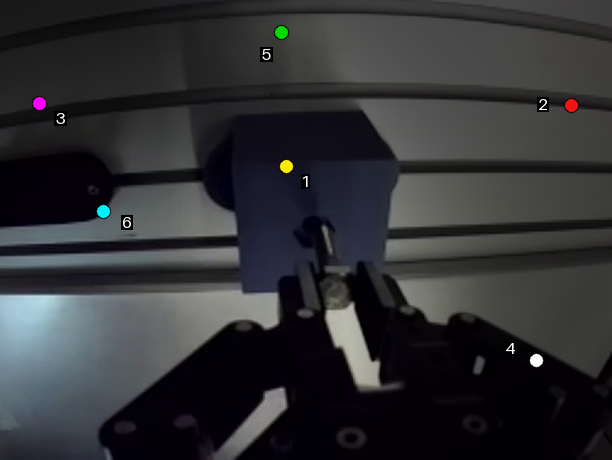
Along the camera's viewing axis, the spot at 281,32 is 24.0 cm out.
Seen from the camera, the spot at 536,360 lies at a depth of 11.5 cm.
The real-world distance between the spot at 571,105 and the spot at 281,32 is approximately 20.2 cm.
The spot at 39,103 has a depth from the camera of 24.3 cm.
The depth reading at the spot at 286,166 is 20.9 cm.
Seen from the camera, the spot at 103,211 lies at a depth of 27.6 cm.
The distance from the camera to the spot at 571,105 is 27.9 cm.
